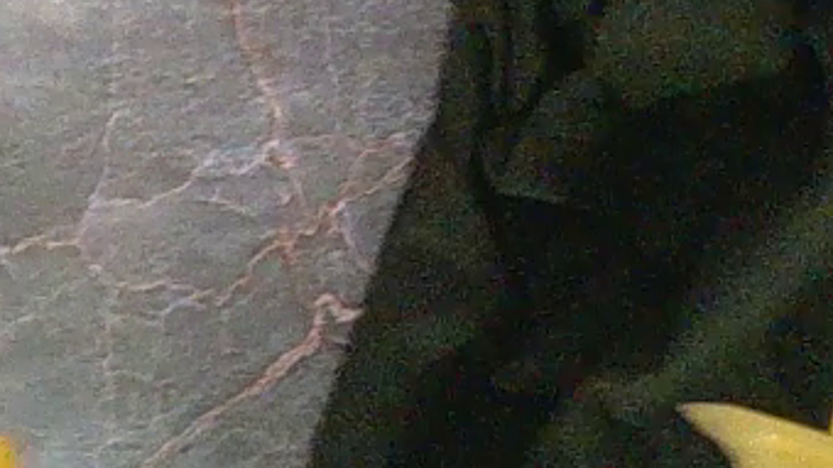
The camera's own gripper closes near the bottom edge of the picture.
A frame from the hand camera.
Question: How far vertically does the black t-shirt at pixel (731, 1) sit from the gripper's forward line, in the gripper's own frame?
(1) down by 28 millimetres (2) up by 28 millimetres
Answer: 2

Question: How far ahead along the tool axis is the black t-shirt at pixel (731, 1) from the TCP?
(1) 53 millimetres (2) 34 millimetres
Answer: 1

